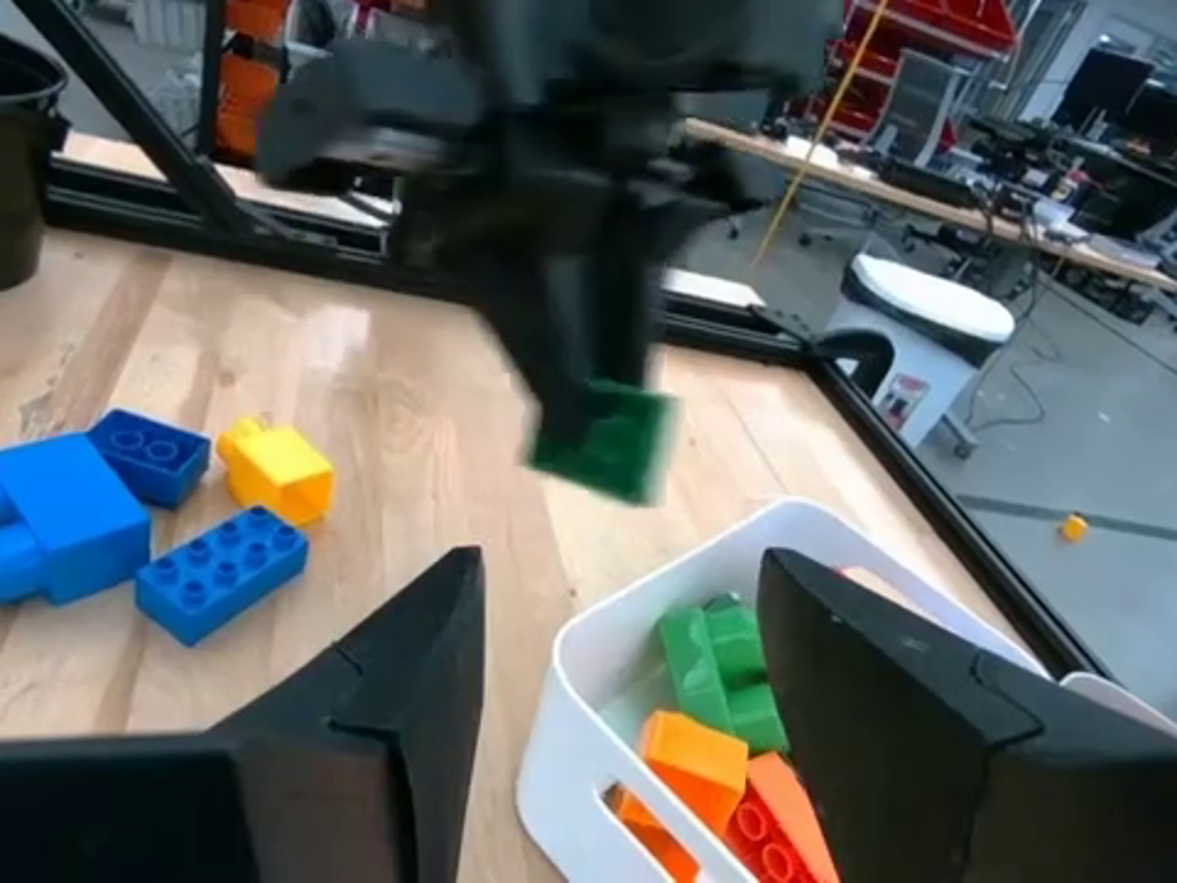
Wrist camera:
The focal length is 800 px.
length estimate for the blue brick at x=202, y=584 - 64 millimeters.
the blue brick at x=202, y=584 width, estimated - 34 millimeters.
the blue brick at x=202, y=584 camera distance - 309 millimeters.
